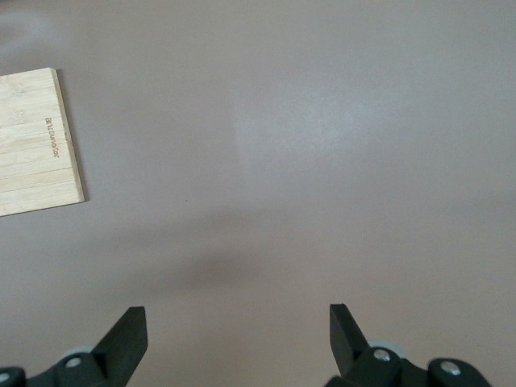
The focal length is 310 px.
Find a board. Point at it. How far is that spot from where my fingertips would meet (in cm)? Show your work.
Where the fingertips would meet: pixel (239, 308), depth ≈ 16.4 cm
Board: pixel (40, 179), depth ≈ 53.7 cm
Forward = object depth - fingertip depth = 53.7 - 16.4 = 37.3 cm
Right of the fingertips ≈ -37.0 cm
Down from the fingertips ≈ -8.7 cm
Distance = √(forward² + right² + down²) = √(37.3² + (-37.0)² + (-8.7)²) = 53.3 cm
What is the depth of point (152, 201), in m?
0.562
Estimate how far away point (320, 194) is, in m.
0.555
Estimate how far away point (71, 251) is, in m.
0.572
